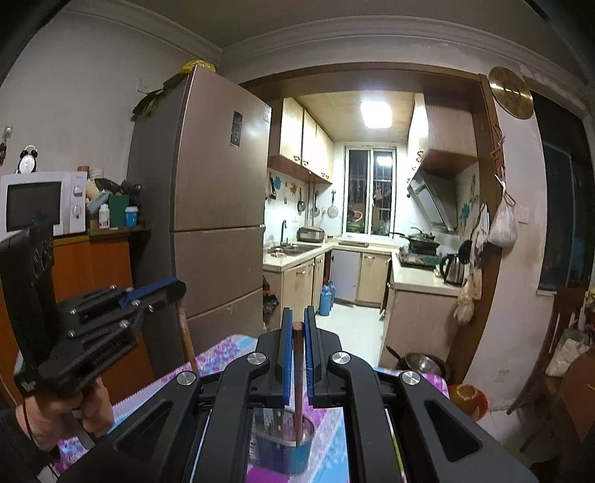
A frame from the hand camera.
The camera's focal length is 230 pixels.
**From this vantage point, how far off is the surface at <128, 310> in meters?**
0.13 m, roughly.

**Give a pixel on a tall brown fridge, and its distance along the optical axis in meters.**
<219, 200>, 0.92 m

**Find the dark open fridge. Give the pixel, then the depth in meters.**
I can't find the dark open fridge in this picture.

**What's the z-distance of the surface at <234, 306> from the camera in meters?**
The depth is 1.09 m.

